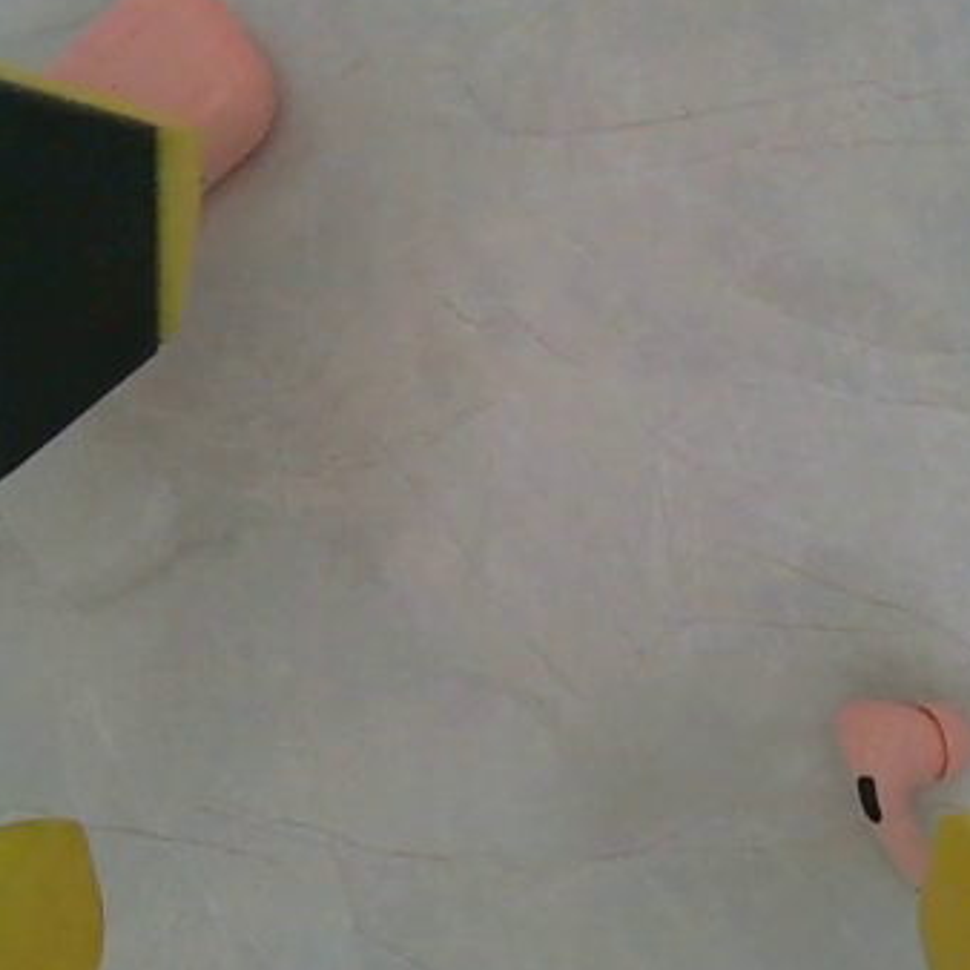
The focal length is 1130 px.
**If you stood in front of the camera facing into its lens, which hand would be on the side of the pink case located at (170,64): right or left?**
Right

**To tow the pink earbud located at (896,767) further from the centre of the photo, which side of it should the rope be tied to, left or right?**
Right

